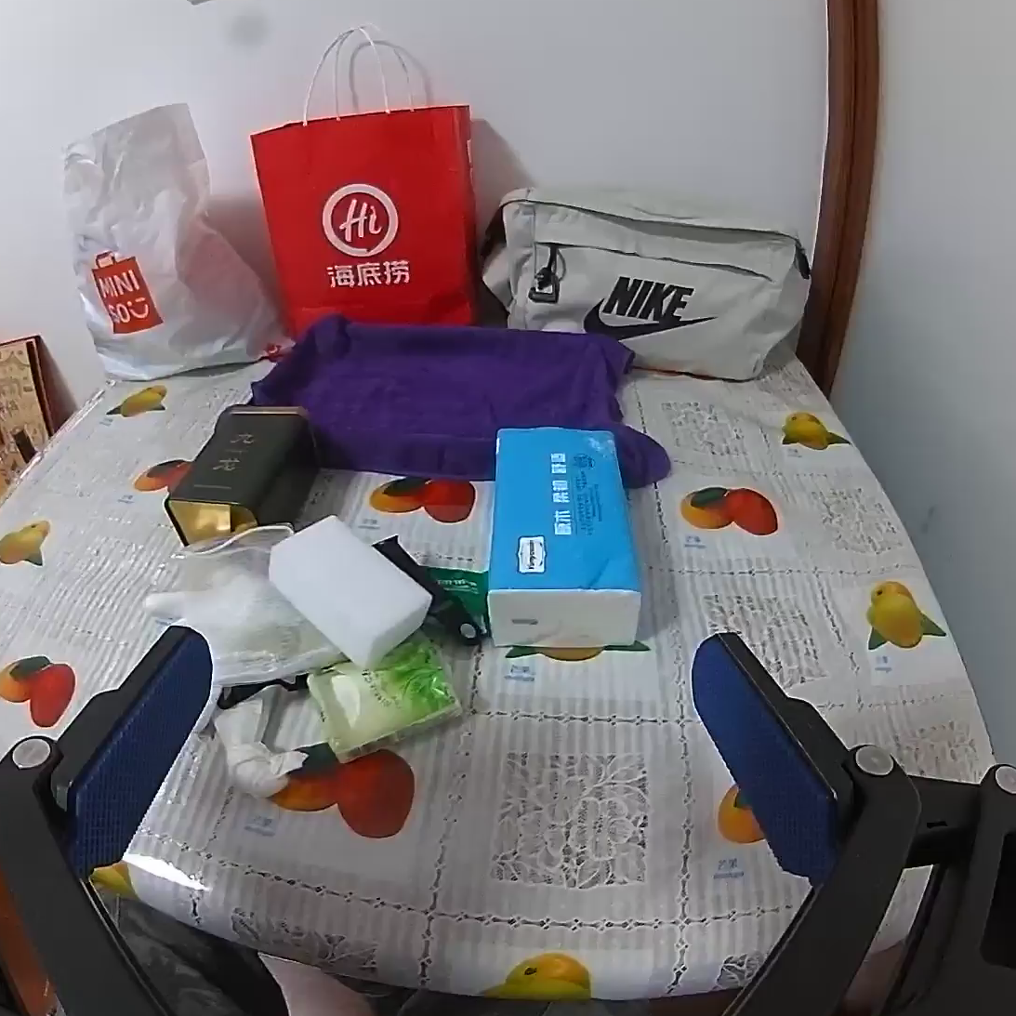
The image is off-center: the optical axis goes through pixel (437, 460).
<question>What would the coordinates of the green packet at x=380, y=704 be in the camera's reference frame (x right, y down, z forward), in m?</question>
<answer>-0.038, 0.124, 0.284</answer>
